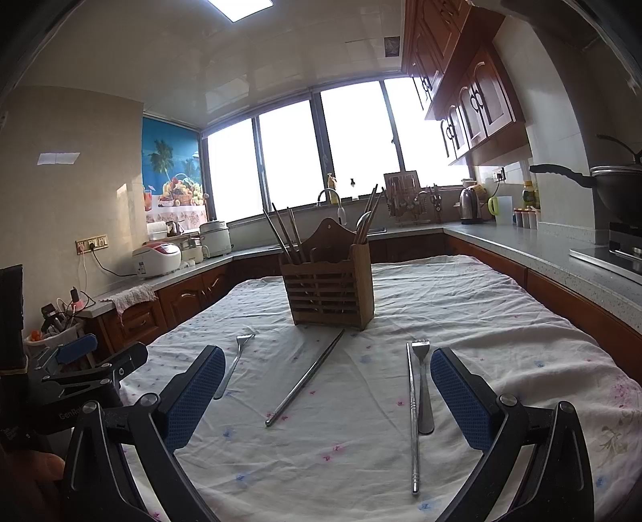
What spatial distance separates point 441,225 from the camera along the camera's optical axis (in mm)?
1488

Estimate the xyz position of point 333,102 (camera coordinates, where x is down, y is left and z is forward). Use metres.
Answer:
(-1.649, -0.074, 1.935)

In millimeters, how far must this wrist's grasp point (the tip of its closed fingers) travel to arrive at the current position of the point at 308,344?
258

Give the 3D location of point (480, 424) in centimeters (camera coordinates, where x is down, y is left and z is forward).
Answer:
(4.9, -5.0, 5.8)

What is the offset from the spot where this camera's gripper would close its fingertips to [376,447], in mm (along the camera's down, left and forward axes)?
(107, -41, 37)

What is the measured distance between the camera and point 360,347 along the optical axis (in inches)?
13.50

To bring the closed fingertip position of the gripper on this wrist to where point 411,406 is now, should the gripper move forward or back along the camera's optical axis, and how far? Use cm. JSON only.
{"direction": "forward", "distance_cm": 7.6}

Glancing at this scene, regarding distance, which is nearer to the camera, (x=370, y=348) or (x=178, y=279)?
(x=370, y=348)

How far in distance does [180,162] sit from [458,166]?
8.626 ft

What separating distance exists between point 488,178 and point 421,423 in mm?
2033

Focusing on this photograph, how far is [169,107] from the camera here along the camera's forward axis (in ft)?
5.008

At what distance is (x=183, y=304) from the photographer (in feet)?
3.939

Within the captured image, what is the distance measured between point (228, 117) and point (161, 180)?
1.034m

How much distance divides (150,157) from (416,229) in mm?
2226

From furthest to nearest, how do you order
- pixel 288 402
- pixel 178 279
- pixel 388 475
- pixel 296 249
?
pixel 178 279, pixel 296 249, pixel 288 402, pixel 388 475

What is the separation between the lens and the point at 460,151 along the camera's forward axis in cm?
137.0

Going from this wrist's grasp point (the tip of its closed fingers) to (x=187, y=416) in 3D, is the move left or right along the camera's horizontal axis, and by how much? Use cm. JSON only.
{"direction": "left", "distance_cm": 5.0}

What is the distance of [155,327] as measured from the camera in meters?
0.989

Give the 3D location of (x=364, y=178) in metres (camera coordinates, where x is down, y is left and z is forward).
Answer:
(-0.858, -0.340, 2.063)

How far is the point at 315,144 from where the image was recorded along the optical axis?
208.3cm

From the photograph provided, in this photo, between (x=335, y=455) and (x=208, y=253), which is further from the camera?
(x=208, y=253)

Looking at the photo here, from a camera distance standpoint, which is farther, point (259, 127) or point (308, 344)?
point (259, 127)

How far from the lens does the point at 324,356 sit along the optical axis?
33.1cm

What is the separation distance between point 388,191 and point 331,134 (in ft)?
2.834

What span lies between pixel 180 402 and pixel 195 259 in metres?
1.826

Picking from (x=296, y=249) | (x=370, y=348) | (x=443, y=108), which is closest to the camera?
(x=370, y=348)

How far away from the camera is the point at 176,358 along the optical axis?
14.47 inches
